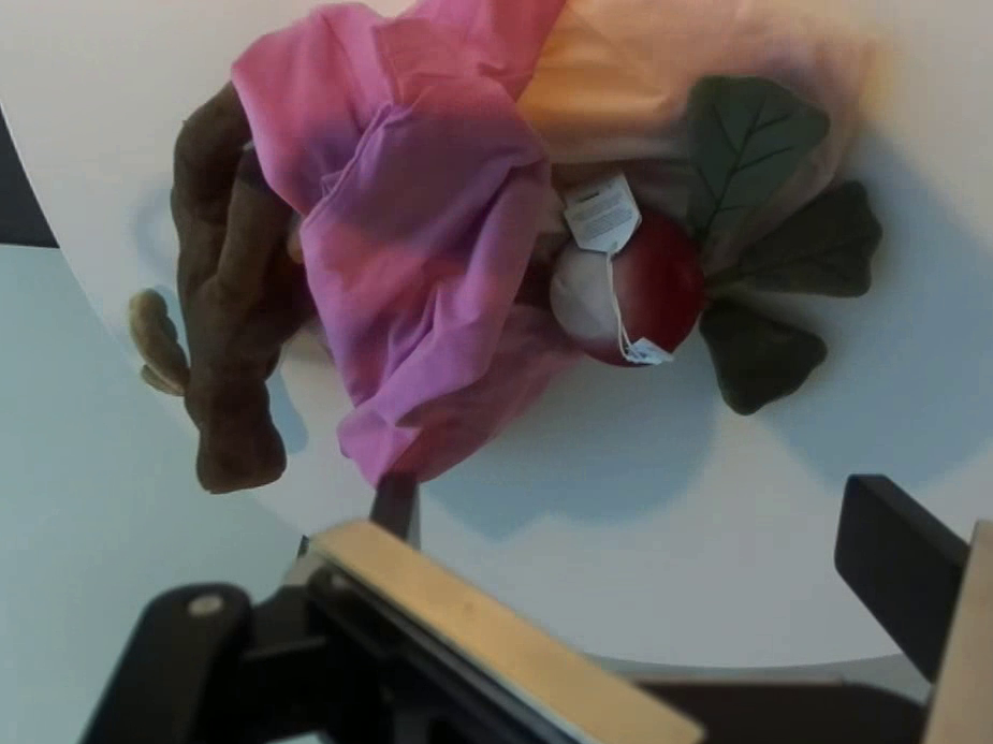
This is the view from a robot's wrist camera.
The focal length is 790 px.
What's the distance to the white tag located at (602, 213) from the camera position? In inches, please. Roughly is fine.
I'd estimate 15 in.
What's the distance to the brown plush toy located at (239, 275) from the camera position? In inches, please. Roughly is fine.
I'd estimate 15 in.
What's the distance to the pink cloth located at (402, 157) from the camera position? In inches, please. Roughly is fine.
I'd estimate 12 in.
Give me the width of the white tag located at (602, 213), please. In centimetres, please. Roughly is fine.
Close to 3 cm.
